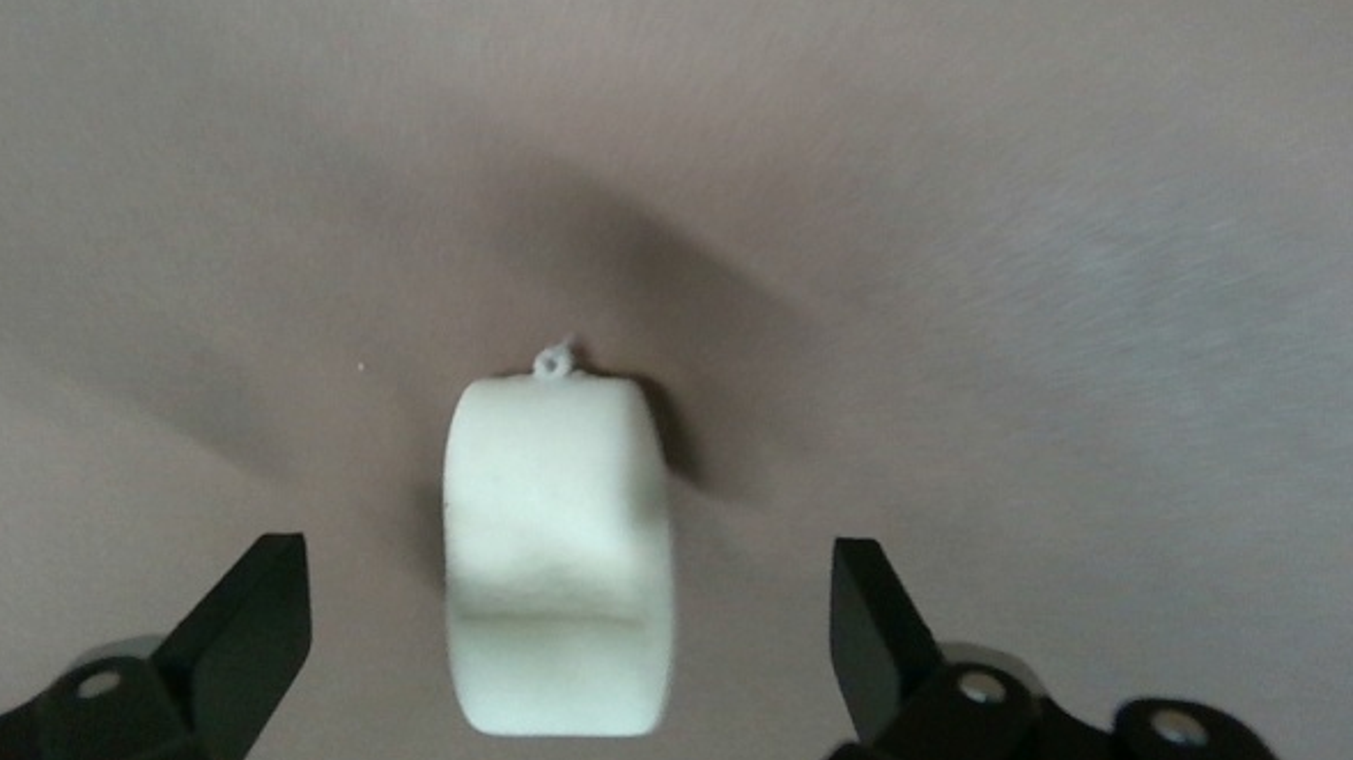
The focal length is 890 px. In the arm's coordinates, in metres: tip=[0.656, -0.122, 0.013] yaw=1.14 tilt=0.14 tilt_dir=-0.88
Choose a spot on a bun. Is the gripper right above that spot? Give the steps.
Bun: at (561, 554)
Going straight down, the gripper lands at: (569, 589)
Gap right in the picture: about 0.001 m
Gap up in the picture: about 0.016 m
Picture right, in the arm's axes = (cos(yaw), sin(yaw)) = (cos(1.14), sin(1.14)) = (0.418, 0.909)
Picture up, in the arm's axes = (-sin(yaw), cos(yaw)) = (-0.909, 0.418)
Move = gap right * picture right + gap up * picture up = 0.001 * (0.418, 0.909) + 0.016 * (-0.909, 0.418) = (-0.014, 0.008) m
Target = tip + move = (0.656, -0.122) + (-0.014, 0.008) = (0.642, -0.114) m
Distance to move = sqrt((-0.014)^2 + 0.008^2) = 0.016 m
Lined up (within 0.02 m)? 0.016 < 0.02, so yes
